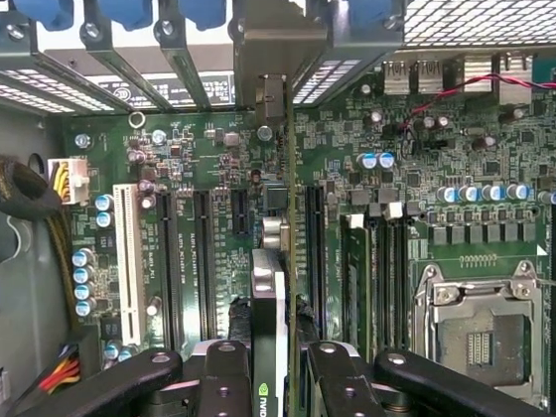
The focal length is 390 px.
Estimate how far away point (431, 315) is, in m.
0.222
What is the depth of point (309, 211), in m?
0.217
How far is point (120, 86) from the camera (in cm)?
15.4
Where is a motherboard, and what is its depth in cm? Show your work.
Location: (422, 226)
Endpoints: (70, 208), (551, 249)
Size in the image = sqrt((551 - 70)^2 + (249 - 208)^2) = 483 px
Actual size: about 27.6 cm
Depth = focal length * actual size / size in the image = 390 * 27.6 / 483 = 22.3 cm
